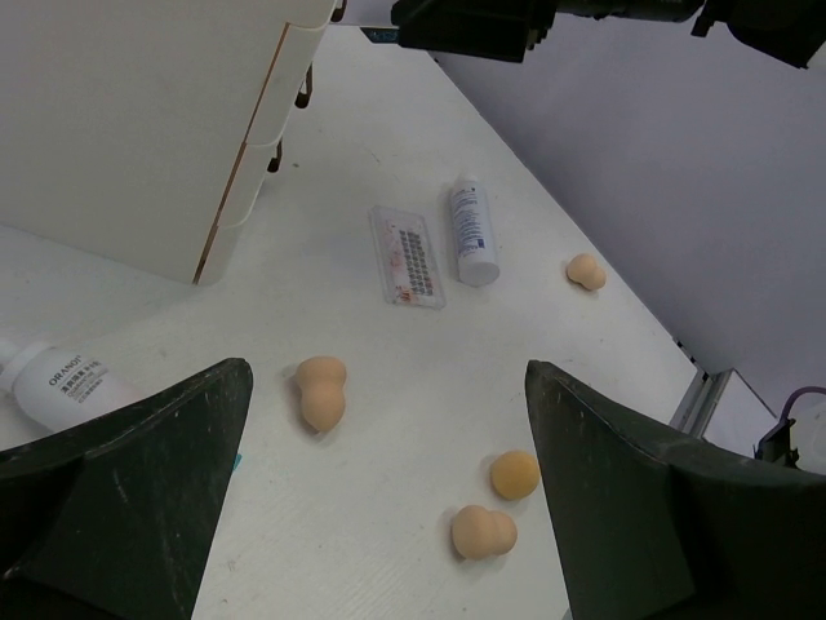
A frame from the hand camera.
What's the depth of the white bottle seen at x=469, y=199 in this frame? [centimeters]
about 58.5 cm
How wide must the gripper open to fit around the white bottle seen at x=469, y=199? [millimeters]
about 40 mm
